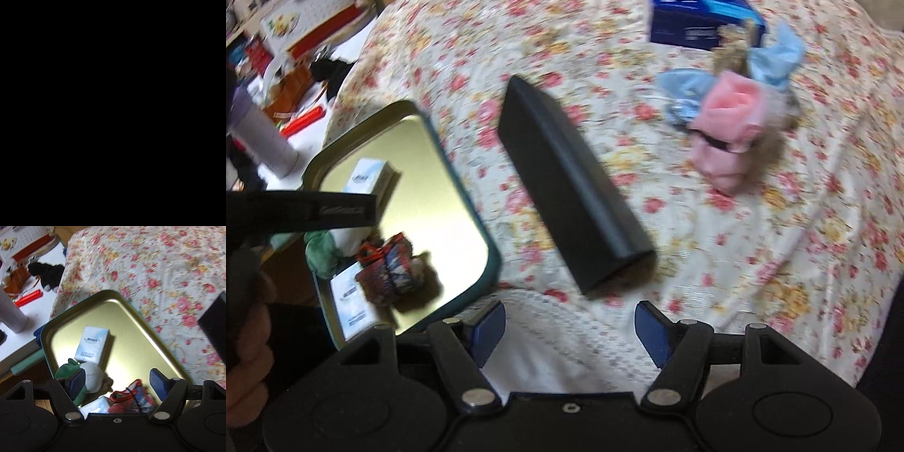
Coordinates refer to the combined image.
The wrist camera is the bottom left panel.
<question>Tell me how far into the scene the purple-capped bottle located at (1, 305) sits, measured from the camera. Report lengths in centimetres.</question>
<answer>27.9 centimeters.</answer>
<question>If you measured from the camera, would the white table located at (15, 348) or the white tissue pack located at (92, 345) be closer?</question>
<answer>The white tissue pack.</answer>
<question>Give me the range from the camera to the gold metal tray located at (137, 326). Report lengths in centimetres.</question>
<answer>30.1 centimeters.</answer>
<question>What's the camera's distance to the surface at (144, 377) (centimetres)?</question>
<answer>25.5 centimeters.</answer>
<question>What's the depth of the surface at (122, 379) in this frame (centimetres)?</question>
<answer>26.1 centimeters.</answer>
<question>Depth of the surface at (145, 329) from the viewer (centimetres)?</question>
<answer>28.8 centimeters.</answer>
